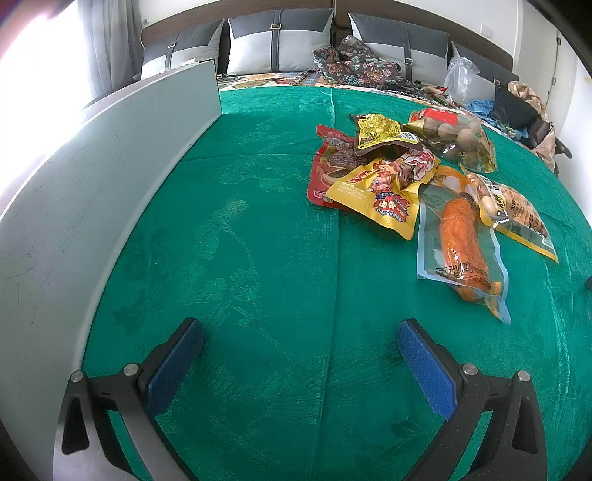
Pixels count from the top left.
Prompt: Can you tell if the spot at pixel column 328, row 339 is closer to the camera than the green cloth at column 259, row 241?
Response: yes

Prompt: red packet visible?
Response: yes

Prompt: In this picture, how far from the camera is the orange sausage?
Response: 12.8 cm

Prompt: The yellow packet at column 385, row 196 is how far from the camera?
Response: 14.7 cm

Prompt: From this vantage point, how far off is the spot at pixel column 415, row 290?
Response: 12.6 cm

